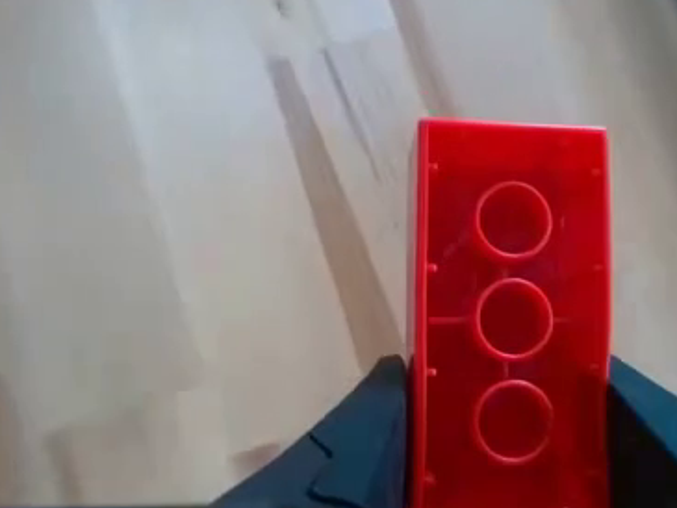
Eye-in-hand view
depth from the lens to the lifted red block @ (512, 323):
8.7 cm
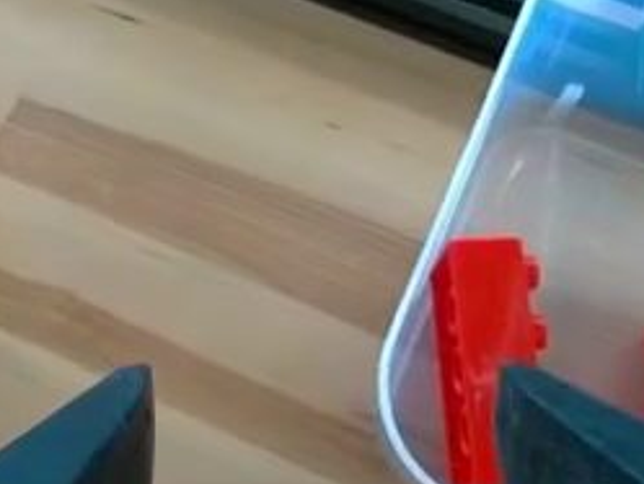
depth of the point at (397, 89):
27.8 cm
